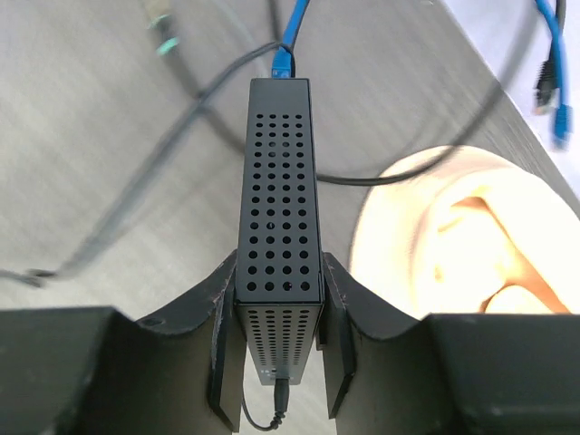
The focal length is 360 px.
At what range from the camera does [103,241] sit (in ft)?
0.90

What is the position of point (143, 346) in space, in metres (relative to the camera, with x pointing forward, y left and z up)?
(0.033, 0.014, -0.012)

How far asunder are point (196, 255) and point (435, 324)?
0.27 m

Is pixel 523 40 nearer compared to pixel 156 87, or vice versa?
pixel 156 87

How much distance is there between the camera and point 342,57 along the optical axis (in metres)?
0.33

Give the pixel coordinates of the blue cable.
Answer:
(296,18)

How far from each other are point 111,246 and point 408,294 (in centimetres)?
25.1

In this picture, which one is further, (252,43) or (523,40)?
(523,40)

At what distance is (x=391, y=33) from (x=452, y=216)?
187mm

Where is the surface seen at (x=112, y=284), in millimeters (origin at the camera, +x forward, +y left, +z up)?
(274, 139, -52)

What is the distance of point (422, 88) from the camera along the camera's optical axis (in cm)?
35.2

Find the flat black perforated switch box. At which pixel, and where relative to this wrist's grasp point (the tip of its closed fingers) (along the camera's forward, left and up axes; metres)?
(279,190), offset (-0.031, 0.001, 0.027)

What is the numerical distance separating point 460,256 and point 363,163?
122 mm

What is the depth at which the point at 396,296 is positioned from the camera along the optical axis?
321mm

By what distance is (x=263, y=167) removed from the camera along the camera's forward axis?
4.85 inches

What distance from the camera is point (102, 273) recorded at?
0.893ft

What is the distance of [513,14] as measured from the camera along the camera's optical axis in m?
0.34

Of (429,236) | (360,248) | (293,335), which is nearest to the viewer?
(293,335)

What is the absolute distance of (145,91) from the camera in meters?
0.28
